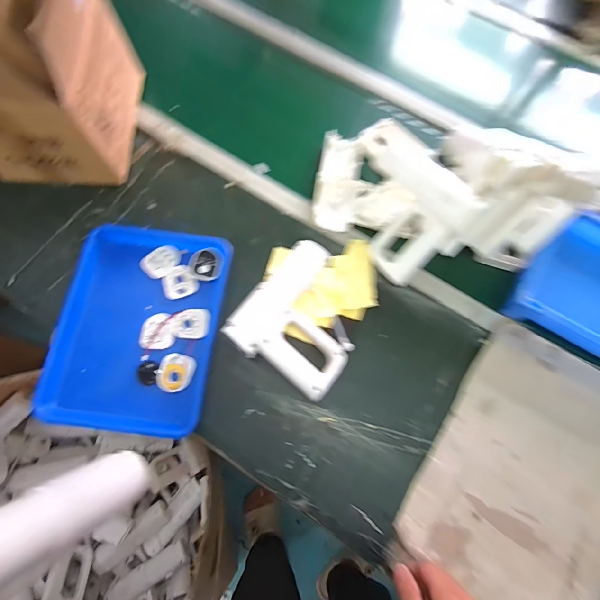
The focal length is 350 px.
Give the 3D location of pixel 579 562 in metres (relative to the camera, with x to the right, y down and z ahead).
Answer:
(0.411, 0.386, 0.516)

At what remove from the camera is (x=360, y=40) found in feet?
3.581

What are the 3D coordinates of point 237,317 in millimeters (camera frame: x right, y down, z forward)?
(-99, 28, 556)

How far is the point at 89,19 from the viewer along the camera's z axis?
1.838 ft

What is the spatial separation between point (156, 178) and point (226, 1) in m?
0.603

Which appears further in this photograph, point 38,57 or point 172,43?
point 172,43

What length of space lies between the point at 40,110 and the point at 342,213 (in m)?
0.490

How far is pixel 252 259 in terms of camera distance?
2.173 ft

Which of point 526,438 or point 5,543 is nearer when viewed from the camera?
point 5,543

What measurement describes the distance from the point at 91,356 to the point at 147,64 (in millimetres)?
725

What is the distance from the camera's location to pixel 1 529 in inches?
10.70

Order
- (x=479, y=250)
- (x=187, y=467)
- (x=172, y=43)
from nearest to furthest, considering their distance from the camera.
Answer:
(x=479, y=250) → (x=172, y=43) → (x=187, y=467)

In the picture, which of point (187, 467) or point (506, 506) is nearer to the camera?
point (506, 506)

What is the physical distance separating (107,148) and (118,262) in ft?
0.679

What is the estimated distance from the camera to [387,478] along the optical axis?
54.3 cm

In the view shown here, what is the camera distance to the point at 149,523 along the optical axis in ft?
3.324

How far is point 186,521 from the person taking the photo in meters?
1.082

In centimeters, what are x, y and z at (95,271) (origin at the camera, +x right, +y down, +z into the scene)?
(-35.8, -5.0, 61.5)

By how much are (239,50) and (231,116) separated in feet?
0.553

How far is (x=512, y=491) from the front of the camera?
1.779 feet

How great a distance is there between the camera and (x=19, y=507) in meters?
0.291

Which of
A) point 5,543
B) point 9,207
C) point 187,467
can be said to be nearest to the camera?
point 5,543

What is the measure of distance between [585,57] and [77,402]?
4.422 ft
